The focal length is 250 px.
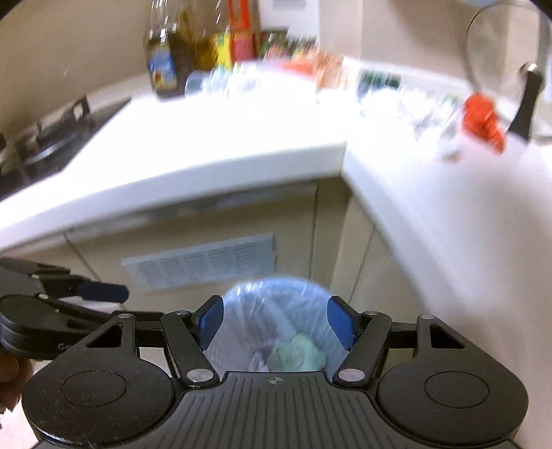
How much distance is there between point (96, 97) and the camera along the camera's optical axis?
570mm

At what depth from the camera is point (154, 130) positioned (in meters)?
0.322

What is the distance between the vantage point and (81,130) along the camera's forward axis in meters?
0.399

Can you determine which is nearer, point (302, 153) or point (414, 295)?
point (414, 295)

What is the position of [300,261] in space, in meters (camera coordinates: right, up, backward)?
(0.042, -0.036, -0.398)

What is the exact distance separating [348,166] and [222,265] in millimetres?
224

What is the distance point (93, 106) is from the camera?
577 mm

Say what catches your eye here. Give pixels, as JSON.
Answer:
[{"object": "glass lid", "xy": [507, 52]}, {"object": "stove", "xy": [45, 138]}]

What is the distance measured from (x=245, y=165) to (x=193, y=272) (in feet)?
0.649

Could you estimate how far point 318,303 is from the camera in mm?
399

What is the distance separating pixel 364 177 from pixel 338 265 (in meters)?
0.215

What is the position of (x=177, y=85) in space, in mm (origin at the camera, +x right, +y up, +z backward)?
(-191, 304, -424)

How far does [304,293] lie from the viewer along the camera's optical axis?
0.402m

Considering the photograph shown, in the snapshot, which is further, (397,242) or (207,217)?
(207,217)

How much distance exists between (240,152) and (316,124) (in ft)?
0.346

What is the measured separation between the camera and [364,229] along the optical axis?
295mm

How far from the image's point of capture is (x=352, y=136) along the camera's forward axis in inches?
10.02

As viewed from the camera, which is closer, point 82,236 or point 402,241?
point 402,241
